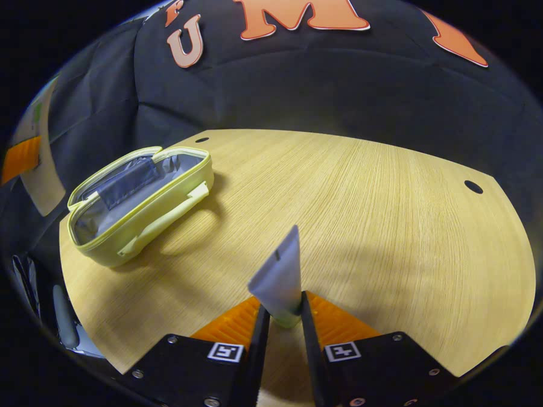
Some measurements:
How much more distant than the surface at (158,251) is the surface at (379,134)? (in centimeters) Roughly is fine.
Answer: Approximately 20 centimetres
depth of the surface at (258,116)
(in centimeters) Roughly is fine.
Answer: Approximately 63 centimetres
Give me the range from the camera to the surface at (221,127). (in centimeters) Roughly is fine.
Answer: Approximately 75 centimetres
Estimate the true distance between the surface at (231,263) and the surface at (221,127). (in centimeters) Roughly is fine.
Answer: Approximately 72 centimetres
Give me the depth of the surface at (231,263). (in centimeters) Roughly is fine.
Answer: Approximately 22 centimetres
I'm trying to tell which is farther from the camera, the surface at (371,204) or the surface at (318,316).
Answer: The surface at (371,204)
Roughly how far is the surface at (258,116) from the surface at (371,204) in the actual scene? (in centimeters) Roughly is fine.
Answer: Approximately 54 centimetres
